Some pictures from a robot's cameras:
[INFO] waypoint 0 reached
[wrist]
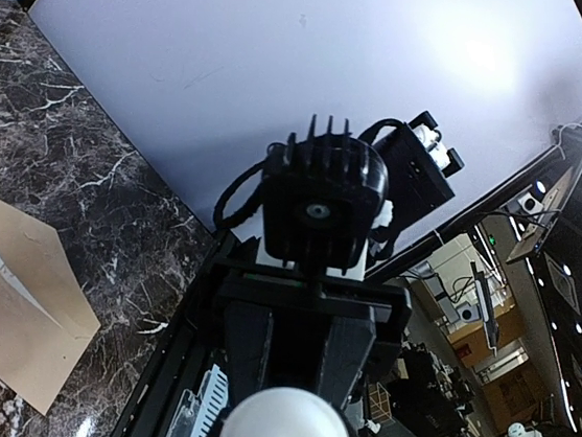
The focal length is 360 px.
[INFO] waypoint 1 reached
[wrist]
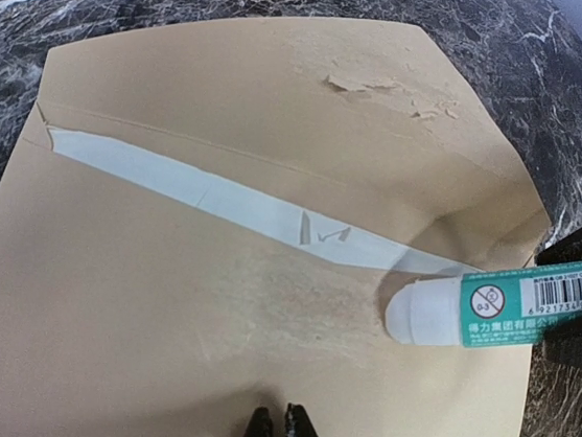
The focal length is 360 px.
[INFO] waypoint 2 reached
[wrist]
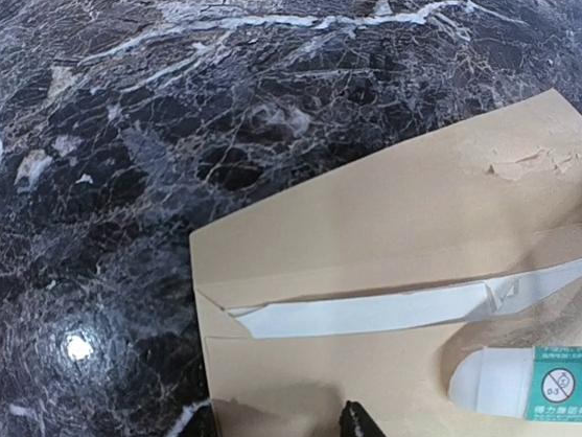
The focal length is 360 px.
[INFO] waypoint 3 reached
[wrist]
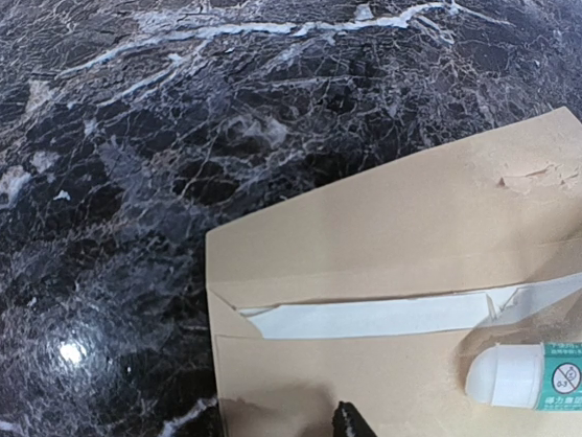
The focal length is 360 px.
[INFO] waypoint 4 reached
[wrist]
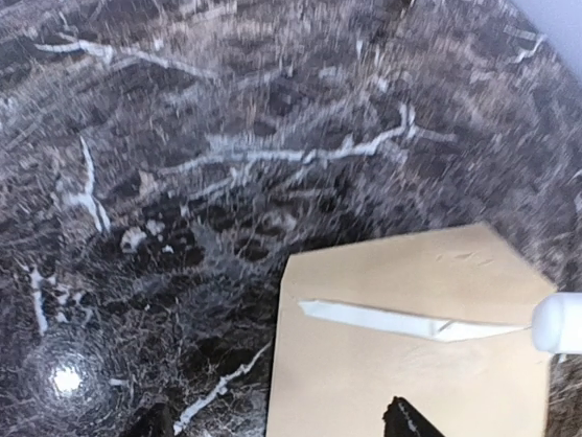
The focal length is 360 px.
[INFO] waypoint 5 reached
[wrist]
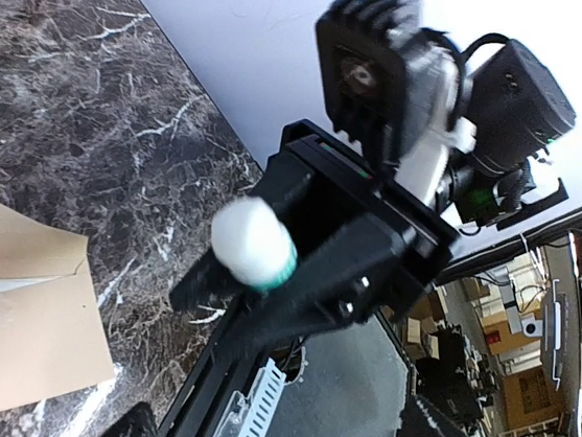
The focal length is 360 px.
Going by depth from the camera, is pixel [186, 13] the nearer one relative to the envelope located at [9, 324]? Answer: no
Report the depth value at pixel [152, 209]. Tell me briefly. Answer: 14.5 inches.
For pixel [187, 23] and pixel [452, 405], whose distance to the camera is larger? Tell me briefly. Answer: Farther: pixel [452, 405]
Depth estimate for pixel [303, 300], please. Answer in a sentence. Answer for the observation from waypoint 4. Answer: I'd say 7.8 inches.
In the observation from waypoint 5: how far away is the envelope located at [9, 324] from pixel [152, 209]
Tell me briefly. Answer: 7.9 inches or so.
